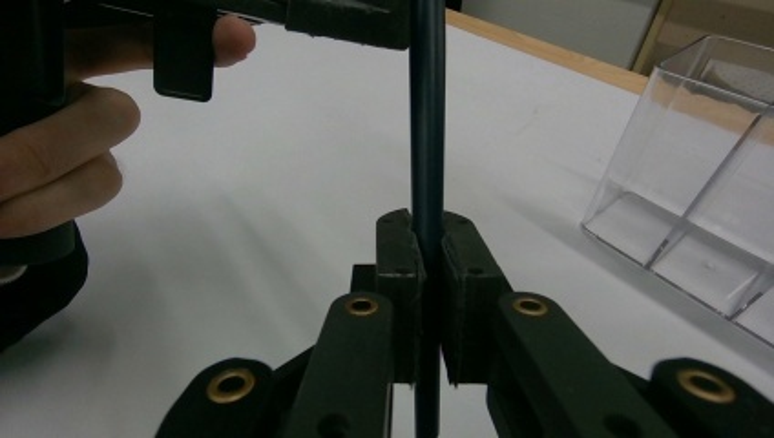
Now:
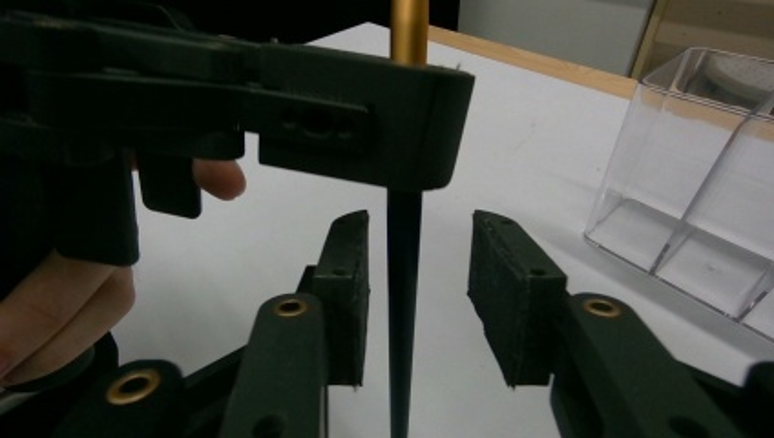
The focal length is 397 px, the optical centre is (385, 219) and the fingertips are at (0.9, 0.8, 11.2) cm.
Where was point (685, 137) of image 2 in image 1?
[696, 130]
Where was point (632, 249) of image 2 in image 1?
[630, 242]
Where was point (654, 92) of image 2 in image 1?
[669, 80]
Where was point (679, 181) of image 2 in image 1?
[683, 178]
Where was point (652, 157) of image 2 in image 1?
[659, 150]
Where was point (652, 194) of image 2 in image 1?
[653, 189]
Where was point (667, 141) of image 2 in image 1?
[676, 133]
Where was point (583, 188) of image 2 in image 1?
[583, 179]
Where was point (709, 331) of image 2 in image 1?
[701, 328]
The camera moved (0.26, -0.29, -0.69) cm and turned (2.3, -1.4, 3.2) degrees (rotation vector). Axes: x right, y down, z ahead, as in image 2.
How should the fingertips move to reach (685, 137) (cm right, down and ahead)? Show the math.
Match in image 1: (696, 130)
Lens distortion: small
With the camera's turn undone = (696, 130) rotated by (-2.3, 1.4, -3.2) degrees = (704, 127)
Disparity in x = 704 - 685 = 19 px
Pixels from centre = 704 - 385 = 319 px
Depth = (focal length × move right - pixels from centre × move ahead) / disparity = (397 × 0.26 - 319 × (-0.69)) / 19 = (103.22 - (-220.11)) / 19 = 323.33 / 19 = 17.0 cm
Right of the camera ≈ 13.0 cm
Down from the camera ≈ -3.6 cm
Offset = (right, down, depth) - fingertips = (13.0, -3.6, 17.0) - (0.9, 0.8, 11.2) = (12.1, -4.4, 5.8) cm
Between the fingers? no
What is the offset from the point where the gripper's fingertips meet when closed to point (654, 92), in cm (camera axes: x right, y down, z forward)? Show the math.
Match in image 1: (669, 80)
Lens distortion: small
With the camera's turn undone = (669, 80) rotated by (-2.3, 1.4, -3.2) degrees = (672, 80)
Disparity in x = 672 - 654 = 18 px
Pixels from centre = 672 - 385 = 287 px
Depth = (focal length × move right - pixels from centre × move ahead) / disparity = (397 × 0.26 - 287 × (-0.69)) / 18 = (103.22 - (-198.03)) / 18 = 301.25 / 18 = 16.7 cm
Right of the camera = (x - centre x) × depth / focal length = (654 - 385) × 16.7 / 397 = 11.3 cm
Down from the camera = (y - centre y) × depth / focal length = (92 - 219) × 16.7 / 397 = -5.3 cm
Offset = (right, down, depth) - fingertips = (11.3, -5.3, 16.7) - (0.9, 0.8, 11.2) = (10.4, -6.1, 5.5) cm
Between the fingers? no
